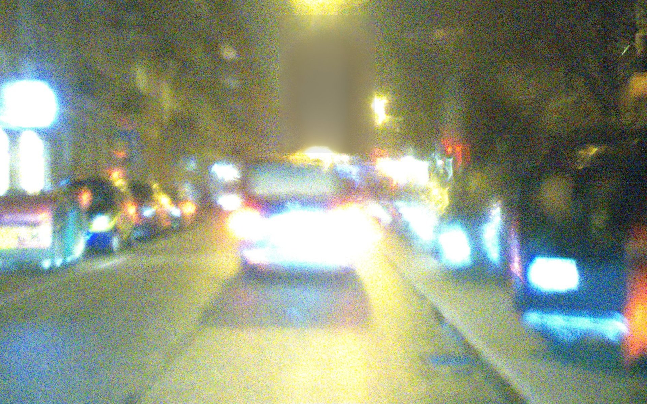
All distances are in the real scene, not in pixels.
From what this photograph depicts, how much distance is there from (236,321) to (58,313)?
7.58 ft

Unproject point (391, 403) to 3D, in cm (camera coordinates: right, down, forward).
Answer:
(52, 149, 845)

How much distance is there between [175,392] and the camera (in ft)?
28.6

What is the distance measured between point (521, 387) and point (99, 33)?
116 feet

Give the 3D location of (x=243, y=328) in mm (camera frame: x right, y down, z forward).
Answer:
(-841, 1407, 12541)

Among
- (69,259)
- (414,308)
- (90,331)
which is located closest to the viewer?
(90,331)

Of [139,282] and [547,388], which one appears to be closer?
[547,388]

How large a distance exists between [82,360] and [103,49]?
112 feet

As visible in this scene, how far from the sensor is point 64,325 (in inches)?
481

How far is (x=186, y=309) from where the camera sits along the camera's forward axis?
14509 mm

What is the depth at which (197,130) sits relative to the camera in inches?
2688

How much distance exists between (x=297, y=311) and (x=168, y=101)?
46.9m

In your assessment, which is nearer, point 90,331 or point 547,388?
point 547,388

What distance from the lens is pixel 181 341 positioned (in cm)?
1164

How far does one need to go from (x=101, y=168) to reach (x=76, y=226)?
71.6 ft

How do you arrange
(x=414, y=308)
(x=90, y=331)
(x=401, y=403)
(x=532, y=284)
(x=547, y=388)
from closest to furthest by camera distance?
(x=401, y=403), (x=547, y=388), (x=532, y=284), (x=90, y=331), (x=414, y=308)

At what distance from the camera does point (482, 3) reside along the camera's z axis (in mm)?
26754

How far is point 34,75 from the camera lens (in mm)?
32904

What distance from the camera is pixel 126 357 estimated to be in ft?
34.4

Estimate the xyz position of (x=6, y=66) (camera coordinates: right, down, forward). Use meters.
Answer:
(-8.15, -3.37, 29.85)

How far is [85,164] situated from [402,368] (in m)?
30.0

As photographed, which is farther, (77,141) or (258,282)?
(77,141)

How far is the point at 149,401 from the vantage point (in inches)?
329
